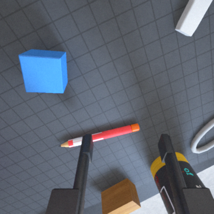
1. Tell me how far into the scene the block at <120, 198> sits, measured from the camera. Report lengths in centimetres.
Maybe 20.0 cm.
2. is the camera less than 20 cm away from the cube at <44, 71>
Yes
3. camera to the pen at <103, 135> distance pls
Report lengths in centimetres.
Maybe 16.3 cm.
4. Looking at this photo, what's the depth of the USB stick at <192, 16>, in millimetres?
Around 111 mm.
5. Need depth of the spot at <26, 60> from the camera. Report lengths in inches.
It's about 4.0 in away.
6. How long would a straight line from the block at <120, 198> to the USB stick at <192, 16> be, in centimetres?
~21.9 cm
